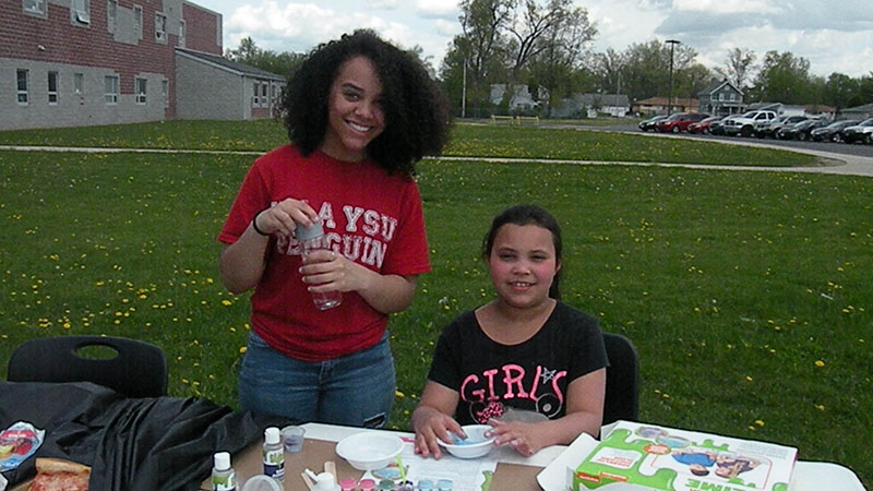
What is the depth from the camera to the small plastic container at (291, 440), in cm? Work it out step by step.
Edges: (293, 425), (293, 452)
Physical span across the line of sight ≈ 7.0 cm
Span in the image = 452 − 425 = 27 px
Focal length ≈ 790 px
Depth = focal length × physical span ÷ span in the image = 790 × 7.0 ÷ 27 = 204.8 cm
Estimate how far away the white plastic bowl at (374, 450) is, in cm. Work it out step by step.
Edges: (338, 456), (403, 441)
Physical span across the line of sight ≈ 17.0 cm
Span in the image = √((403 − 338)² + (456 − 441)²) = 67 px
Depth = focal length × physical span ÷ span in the image = 790 × 17.0 ÷ 67 = 200.4 cm
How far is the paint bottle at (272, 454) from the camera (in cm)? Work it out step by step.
Edges: (273, 426), (273, 479)
Physical span across the line of sight ≈ 11.9 cm
Span in the image = 479 − 426 = 53 px
Depth = focal length × physical span ÷ span in the image = 790 × 11.9 ÷ 53 = 177.4 cm
